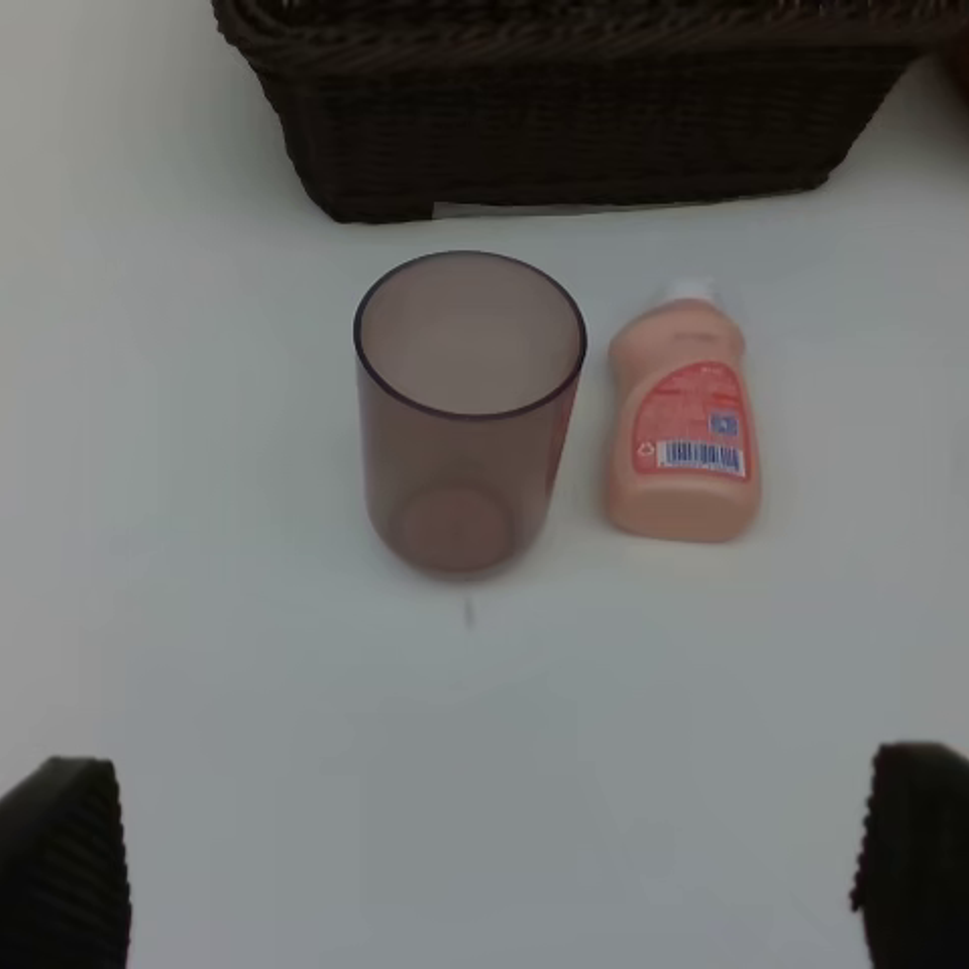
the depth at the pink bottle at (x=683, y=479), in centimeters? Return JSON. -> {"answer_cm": 41.5}
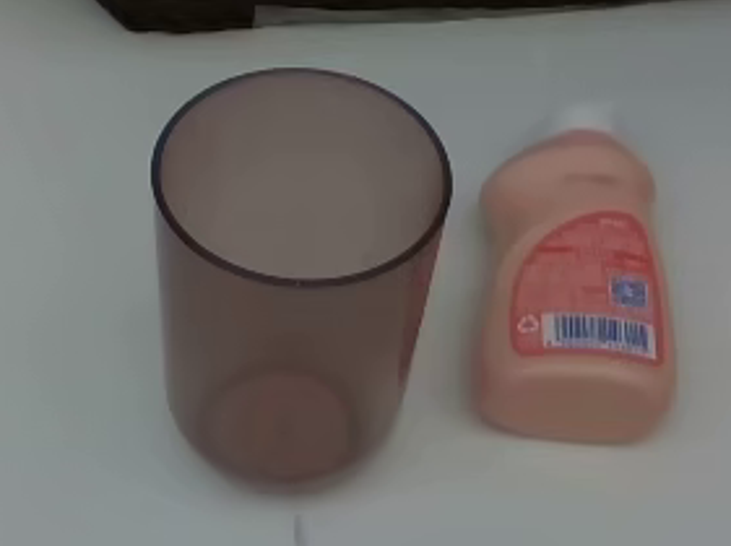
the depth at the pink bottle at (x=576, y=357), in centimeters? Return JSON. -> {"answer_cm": 41.5}
